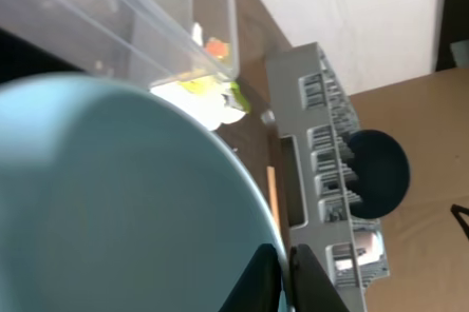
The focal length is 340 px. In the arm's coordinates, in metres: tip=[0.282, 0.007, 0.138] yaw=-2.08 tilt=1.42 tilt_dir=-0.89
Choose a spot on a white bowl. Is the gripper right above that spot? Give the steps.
White bowl: at (110, 222)
Spot straight below the gripper: (34, 296)
Offset right in the picture ≈ 0.000 m
Offset up in the picture ≈ 0.025 m
Picture right, in the arm's axes = (cos(yaw), sin(yaw)) = (cos(-2.08), sin(-2.08)) = (-0.487, -0.873)
Picture up, in the arm's axes = (-sin(yaw), cos(yaw)) = (0.873, -0.487)
Move = offset right × picture right + offset up × picture up = 0.000 × (-0.487, -0.873) + 0.025 × (0.873, -0.487) = (0.022, -0.012) m
Target = tip + move = (0.282, 0.007) + (0.022, -0.012) = (0.304, -0.005) m
Length of the move = √(0.022² + (-0.012)²) = 0.025 m
Lined up (within 0.02 m)? 0.025 ≥ 0.02, so no
